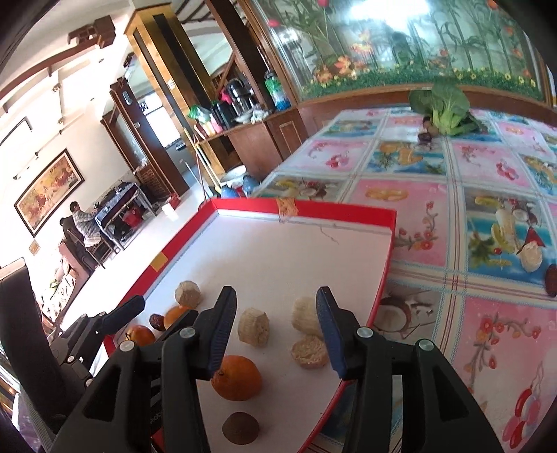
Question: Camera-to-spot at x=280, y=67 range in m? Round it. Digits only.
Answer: 1.04

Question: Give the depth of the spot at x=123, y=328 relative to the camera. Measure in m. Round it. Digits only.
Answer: 0.20

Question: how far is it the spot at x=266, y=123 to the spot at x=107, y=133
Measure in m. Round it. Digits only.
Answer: 4.23

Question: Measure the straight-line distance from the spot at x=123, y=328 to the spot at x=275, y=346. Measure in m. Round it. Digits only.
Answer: 0.21

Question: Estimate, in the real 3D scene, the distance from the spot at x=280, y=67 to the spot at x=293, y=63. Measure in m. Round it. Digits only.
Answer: 0.09

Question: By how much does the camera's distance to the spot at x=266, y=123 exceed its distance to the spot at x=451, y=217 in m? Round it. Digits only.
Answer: 1.10

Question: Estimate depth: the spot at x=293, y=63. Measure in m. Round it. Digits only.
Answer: 1.04

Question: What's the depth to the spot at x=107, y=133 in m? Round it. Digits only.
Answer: 3.10

